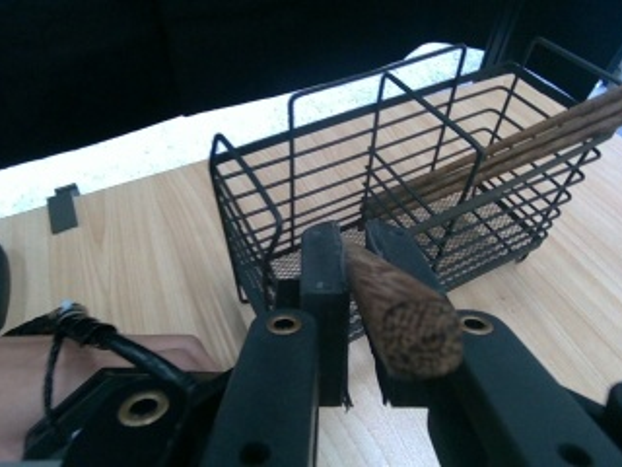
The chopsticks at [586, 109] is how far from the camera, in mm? 219 millimetres.
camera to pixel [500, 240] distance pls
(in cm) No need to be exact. 32 centimetres.
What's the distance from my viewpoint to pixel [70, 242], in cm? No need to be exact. 34 centimetres.
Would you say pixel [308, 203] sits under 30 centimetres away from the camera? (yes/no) No.
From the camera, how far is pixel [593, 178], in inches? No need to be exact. 15 inches.
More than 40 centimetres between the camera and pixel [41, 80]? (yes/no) Yes.
